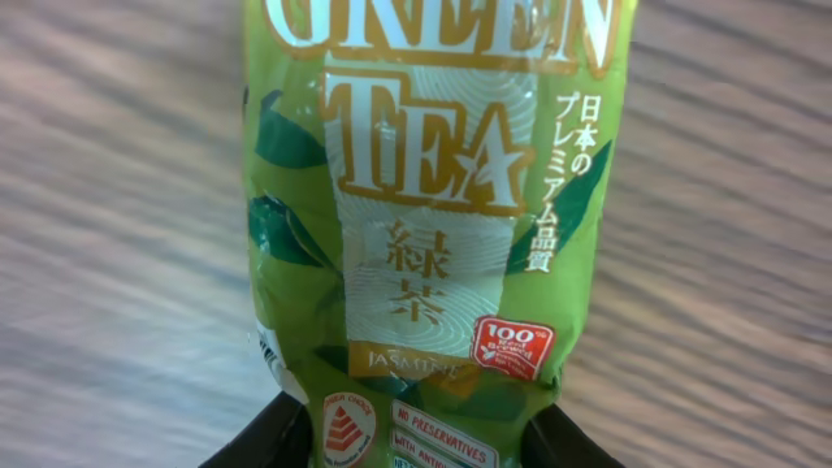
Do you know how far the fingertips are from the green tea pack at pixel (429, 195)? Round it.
0.05 m in a straight line.
